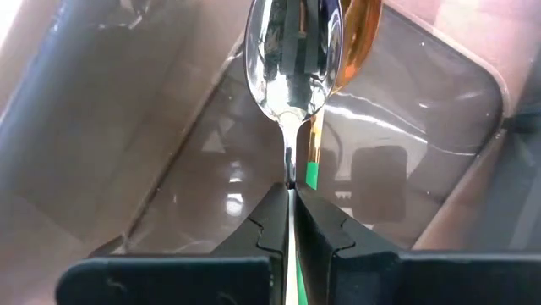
The metal spoon at column 291, row 58 to the amber-bowled spoon at column 359, row 34, how far?
Answer:
About 1.4 inches
The green-tipped stick at column 312, row 173 to point column 521, row 222, how far?
Answer:
About 3.8 inches
Point column 118, row 46 to point column 429, row 137, how far?
Answer:
About 5.9 inches
